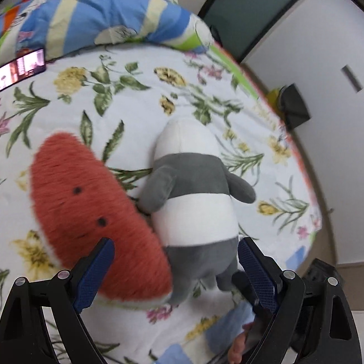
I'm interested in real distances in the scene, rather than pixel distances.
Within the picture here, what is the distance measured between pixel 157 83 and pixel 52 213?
35.3 cm

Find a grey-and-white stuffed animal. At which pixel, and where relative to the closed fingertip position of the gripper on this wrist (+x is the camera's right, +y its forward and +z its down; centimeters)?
(194,195), offset (1.9, 7.0, -2.5)

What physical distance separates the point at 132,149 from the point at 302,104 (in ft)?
5.53

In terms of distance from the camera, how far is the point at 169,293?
16.7 centimetres

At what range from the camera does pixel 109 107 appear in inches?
11.69

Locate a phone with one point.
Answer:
(19, 70)

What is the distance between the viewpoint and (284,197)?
39.3cm

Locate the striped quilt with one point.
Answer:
(88,25)

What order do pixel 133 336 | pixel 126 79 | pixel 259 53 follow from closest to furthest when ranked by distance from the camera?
1. pixel 133 336
2. pixel 126 79
3. pixel 259 53

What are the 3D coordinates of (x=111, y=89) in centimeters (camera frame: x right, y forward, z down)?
(-14.9, 31.0, -20.1)

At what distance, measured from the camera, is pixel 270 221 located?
1.162 ft

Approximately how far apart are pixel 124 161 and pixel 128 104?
0.429 feet

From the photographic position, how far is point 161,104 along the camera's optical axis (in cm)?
34.0

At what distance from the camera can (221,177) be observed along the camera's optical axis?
0.736 ft

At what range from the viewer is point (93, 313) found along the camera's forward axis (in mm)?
182

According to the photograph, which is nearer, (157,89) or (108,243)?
(108,243)

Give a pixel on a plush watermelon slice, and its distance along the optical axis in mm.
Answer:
(88, 215), 139 mm

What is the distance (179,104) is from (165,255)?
0.31 m

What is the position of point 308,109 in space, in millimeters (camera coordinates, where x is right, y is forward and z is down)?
(1245, 1251, -727)

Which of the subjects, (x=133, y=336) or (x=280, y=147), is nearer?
(x=133, y=336)

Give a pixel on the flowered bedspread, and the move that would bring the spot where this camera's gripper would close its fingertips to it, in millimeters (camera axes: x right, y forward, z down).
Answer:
(136, 93), offset (-92, 200, -235)

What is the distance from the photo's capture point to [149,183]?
20.4 centimetres
